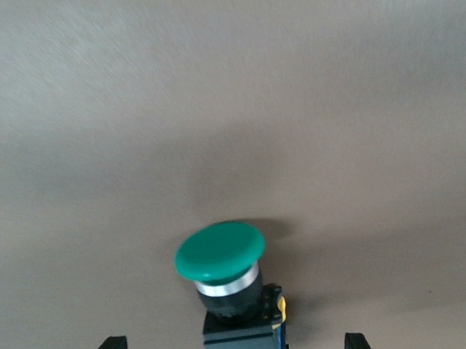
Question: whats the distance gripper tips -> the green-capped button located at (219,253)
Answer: 4.6 cm

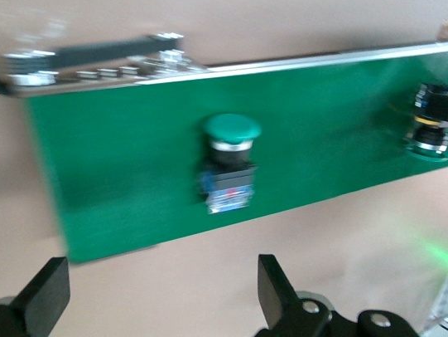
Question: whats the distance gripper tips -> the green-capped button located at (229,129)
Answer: 12.0 cm

